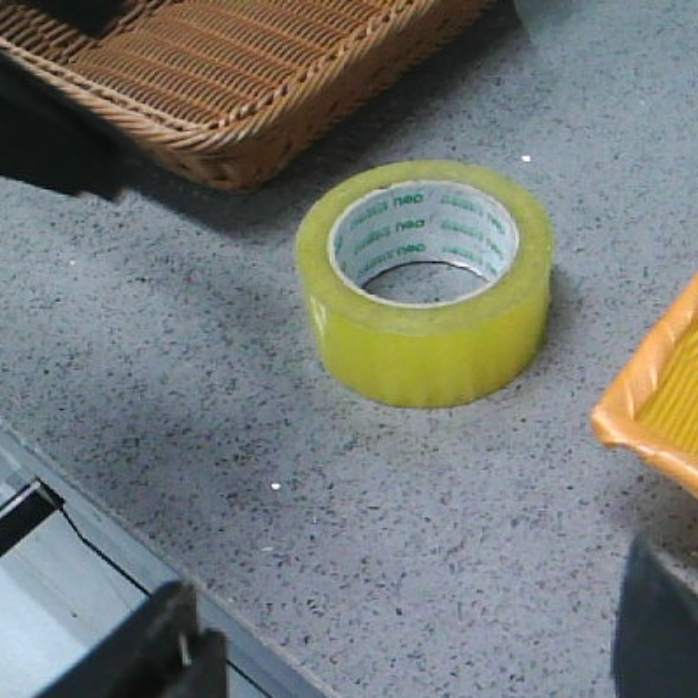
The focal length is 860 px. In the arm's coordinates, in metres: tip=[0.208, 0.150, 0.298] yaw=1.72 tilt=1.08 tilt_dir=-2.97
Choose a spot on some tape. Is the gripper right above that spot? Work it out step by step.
Tape: at (414, 211)
Spot straight below the gripper: below the picture
Gap right in the picture ≈ -0.003 m
Gap up in the picture ≈ 0.283 m
Picture right, in the arm's axes = (cos(yaw), sin(yaw)) = (cos(1.72), sin(1.72)) = (-0.149, 0.989)
Picture up, in the arm's axes = (-sin(yaw), cos(yaw)) = (-0.989, -0.149)
Move = gap right * picture right + gap up * picture up = -0.003 * (-0.149, 0.989) + 0.283 * (-0.989, -0.149) = (-0.279, -0.045) m
Goal = tip + move = (0.208, 0.150) + (-0.279, -0.045) = (-0.071, 0.105) m
Length of the move = sqrt((-0.279)^2 + (-0.045)^2) = 0.283 m
Lined up (within 0.02 m)? 0.283 >= 0.02, so no
